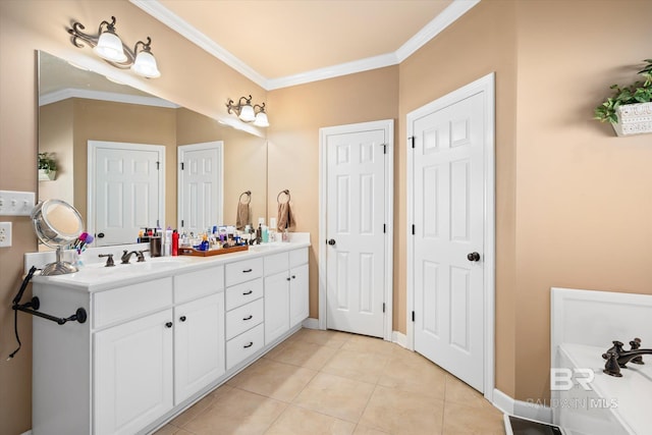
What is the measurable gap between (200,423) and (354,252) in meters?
1.86

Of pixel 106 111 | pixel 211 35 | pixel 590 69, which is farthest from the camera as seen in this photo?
pixel 211 35

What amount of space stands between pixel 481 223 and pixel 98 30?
2780mm

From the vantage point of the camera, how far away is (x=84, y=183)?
5.95ft

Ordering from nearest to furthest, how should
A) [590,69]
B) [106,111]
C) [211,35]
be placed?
1. [590,69]
2. [106,111]
3. [211,35]

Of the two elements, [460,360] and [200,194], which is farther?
[200,194]

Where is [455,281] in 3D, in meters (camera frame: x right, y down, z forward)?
(0.99, 0.49, 2.23)

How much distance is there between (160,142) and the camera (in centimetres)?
230

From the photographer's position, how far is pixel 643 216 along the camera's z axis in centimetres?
159

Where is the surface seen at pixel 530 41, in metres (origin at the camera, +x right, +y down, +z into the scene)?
(1.21, -1.05, 1.75)

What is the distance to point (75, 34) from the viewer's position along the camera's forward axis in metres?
1.72

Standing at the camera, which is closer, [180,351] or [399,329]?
[180,351]

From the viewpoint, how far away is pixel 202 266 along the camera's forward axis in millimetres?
1854

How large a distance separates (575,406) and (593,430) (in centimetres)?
18

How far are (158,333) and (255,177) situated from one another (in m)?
1.99

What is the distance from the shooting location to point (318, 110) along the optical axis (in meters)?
3.19

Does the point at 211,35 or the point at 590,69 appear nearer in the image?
the point at 590,69

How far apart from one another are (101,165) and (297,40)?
73.5 inches

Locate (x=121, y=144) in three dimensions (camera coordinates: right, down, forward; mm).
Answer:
(-1418, -509, 2043)

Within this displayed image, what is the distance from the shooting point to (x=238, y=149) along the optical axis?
3.08m

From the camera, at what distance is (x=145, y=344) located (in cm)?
155

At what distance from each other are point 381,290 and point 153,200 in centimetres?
216

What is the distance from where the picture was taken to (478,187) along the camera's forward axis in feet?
6.74
